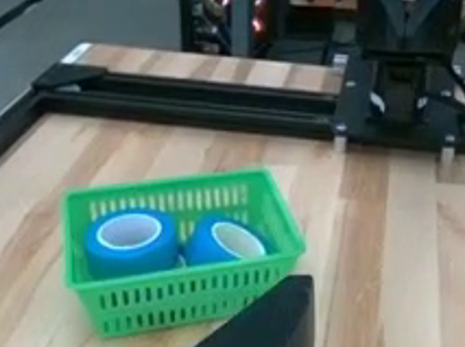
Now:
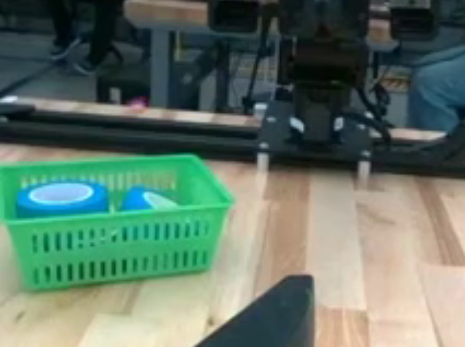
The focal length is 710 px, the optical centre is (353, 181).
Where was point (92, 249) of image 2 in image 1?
[161, 301]
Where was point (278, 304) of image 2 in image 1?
on the gripper
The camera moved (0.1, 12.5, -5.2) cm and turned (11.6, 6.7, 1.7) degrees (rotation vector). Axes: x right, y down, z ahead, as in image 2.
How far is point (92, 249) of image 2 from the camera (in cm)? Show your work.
Same point in image 1: (161, 301)
Lens distortion: small
With the camera's turn undone = (161, 301) rotated by (-11.6, -6.7, -1.7) degrees = (60, 473)
Disparity in y = 473 − 249 = 224 px
Pixels from centre = 473 − 181 = 292 px
Depth = (focal length × move down − pixels from centre × move ahead) ÷ disparity = (710 × 12.5 − 292 × (-5.2)) ÷ 224 = (8875 − (-1518.4)) ÷ 224 = 10393.4 ÷ 224 = 46.4 cm
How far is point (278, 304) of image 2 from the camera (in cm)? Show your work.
Same point in image 1: it moves with the camera, so can't triangulate
Estimated depth ≈ 9.2 cm
